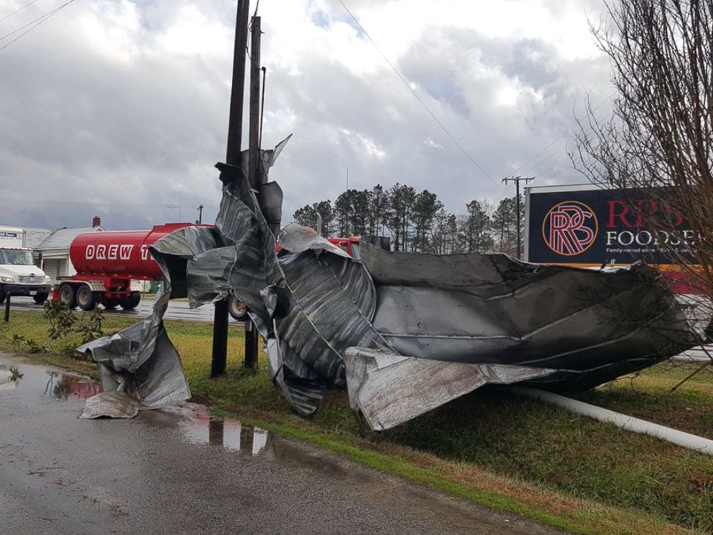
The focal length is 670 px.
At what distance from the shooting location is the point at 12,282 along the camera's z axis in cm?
2766

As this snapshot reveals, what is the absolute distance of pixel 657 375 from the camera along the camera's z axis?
10.7 metres

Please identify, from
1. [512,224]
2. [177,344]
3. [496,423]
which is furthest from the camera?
[512,224]

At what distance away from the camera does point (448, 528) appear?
4.61 m

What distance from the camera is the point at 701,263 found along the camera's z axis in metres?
6.13

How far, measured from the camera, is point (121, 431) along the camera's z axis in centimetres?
726

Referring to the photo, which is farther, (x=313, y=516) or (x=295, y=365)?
(x=295, y=365)

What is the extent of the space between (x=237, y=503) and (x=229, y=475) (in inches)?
30.7

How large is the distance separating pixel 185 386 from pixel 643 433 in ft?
18.0

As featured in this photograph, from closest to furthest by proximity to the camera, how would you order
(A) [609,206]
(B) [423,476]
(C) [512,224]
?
(B) [423,476], (A) [609,206], (C) [512,224]

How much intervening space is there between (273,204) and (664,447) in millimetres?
5715

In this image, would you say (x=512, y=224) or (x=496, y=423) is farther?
(x=512, y=224)

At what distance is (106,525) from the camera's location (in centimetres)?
454

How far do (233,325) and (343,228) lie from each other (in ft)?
98.8

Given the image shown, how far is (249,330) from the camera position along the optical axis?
10.5 m

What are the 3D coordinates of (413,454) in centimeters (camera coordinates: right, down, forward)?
(56, 181, 651)

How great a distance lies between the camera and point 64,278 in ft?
81.5

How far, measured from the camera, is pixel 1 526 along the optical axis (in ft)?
14.6

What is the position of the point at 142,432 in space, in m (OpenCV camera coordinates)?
(-2.31, 1.78, 7.23)

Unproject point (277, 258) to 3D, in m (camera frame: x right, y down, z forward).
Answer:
(-1.01, -0.12, 8.61)

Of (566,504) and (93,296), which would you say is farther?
(93,296)

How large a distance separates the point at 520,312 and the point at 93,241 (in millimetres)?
19822

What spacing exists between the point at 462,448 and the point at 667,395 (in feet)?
9.84
